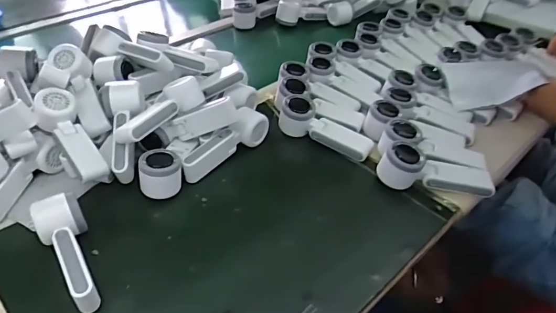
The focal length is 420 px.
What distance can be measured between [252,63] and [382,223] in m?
0.686

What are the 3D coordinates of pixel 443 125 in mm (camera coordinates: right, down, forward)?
(278, -52, 704)

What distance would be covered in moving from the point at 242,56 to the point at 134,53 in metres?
0.436

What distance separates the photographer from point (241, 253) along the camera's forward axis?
52.7 cm

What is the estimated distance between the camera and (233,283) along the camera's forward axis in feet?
1.637

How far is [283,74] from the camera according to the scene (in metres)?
0.782

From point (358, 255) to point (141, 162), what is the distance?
325mm

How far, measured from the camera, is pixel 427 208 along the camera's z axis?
1.983 feet

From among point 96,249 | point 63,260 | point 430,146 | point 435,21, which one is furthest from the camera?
point 435,21

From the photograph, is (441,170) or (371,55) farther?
(371,55)

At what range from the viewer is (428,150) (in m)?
0.660

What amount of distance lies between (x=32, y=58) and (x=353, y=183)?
582mm

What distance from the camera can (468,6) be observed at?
1.044m

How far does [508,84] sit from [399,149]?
31.5 centimetres

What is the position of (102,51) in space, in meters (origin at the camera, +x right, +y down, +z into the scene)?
(-0.310, -0.185, 0.739)

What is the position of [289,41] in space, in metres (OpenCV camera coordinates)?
(0.032, -0.309, 1.132)

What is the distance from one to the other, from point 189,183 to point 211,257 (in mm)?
145

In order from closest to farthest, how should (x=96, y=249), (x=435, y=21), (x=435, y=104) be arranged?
(x=96, y=249) < (x=435, y=104) < (x=435, y=21)

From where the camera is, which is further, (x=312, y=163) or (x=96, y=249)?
(x=312, y=163)

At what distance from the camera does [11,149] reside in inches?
23.59

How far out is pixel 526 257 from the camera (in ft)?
2.324

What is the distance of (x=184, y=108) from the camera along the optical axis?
2.169 ft

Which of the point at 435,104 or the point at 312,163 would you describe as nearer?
the point at 312,163
